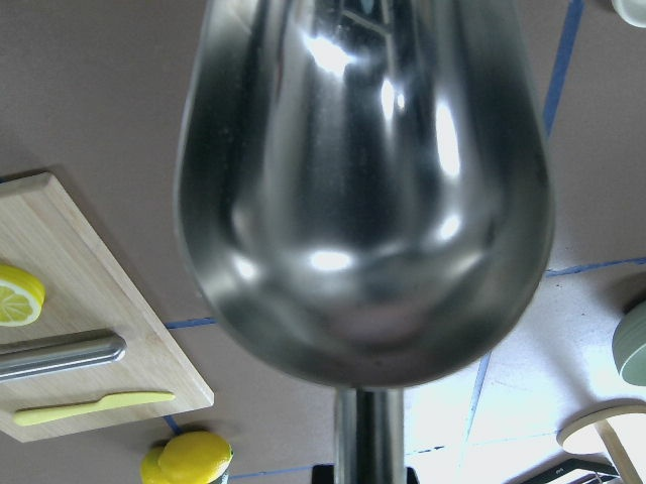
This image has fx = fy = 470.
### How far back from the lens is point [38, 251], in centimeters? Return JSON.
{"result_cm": 35.4}

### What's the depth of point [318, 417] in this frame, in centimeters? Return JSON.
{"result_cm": 62.5}

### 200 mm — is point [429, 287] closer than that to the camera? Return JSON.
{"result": true}

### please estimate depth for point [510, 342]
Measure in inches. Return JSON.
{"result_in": 21.2}

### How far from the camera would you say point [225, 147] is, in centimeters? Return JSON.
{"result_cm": 15.3}

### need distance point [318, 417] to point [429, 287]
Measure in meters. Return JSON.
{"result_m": 0.535}

